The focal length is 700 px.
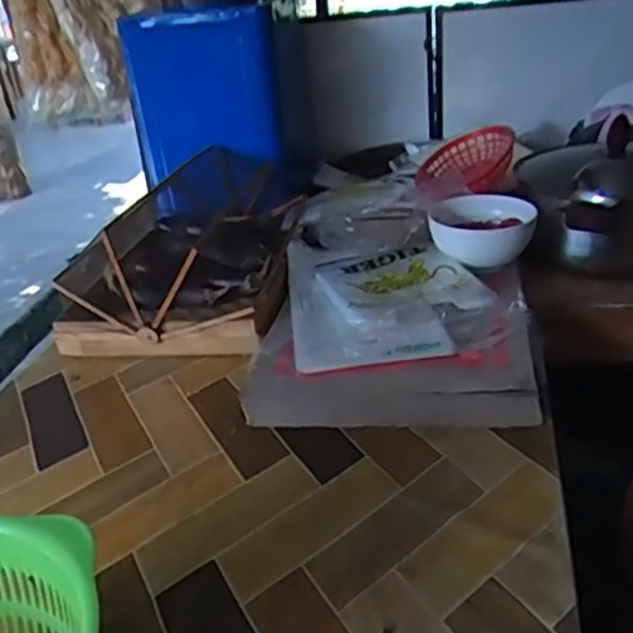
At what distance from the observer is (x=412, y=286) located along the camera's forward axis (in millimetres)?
804

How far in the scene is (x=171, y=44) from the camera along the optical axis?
101.0 cm

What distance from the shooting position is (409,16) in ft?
3.889

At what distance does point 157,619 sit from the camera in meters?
0.491

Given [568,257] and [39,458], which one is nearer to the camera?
[39,458]

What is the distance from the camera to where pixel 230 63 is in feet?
3.319

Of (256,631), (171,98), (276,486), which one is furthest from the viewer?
(171,98)

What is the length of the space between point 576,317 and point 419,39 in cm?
59.9

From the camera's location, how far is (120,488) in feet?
2.075

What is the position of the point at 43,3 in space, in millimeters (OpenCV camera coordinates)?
(-533, -612, 1382)

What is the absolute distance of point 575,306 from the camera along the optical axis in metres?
0.823

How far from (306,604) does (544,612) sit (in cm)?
16.1

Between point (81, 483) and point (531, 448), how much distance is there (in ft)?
1.336

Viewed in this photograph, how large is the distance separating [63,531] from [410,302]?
0.464 m

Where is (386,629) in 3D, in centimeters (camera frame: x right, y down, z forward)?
(4.7, 20.8, 46.4)

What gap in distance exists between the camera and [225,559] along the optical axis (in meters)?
0.538

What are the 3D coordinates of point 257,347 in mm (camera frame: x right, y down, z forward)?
(-66, 35, 787)

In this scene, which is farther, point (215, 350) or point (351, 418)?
point (215, 350)

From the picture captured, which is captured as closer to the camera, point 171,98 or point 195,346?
point 195,346

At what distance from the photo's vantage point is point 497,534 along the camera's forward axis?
527 mm

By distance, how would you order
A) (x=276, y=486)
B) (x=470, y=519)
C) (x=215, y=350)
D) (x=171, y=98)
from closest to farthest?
(x=470, y=519) < (x=276, y=486) < (x=215, y=350) < (x=171, y=98)

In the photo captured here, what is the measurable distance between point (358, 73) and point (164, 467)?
0.972 metres

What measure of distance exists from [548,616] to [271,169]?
30.28 inches
